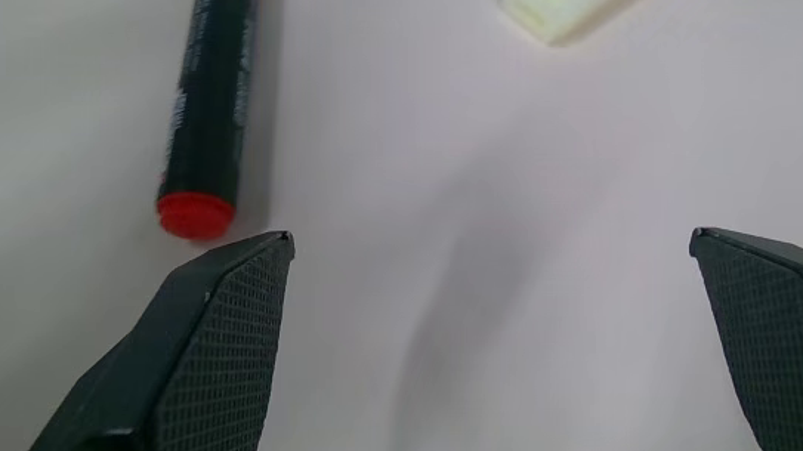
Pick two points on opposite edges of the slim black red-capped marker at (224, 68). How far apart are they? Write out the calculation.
Real size ≈ 1.7 cm
Edge pixels: (184, 61), (251, 74)
Apparent size = √((251 - 184)² + (74 - 61)²) = 68 px
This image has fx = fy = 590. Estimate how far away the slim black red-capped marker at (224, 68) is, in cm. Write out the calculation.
Depth = focal length × real size / apparent size = 590 × 1.7 / 68 = 14.8 cm
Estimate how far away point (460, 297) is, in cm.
14.2
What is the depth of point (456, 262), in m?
0.147
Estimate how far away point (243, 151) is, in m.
0.159
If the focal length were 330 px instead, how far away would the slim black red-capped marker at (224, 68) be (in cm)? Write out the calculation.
Depth = focal length × real size / apparent size = 330 × 1.7 / 68 = 8.2 cm
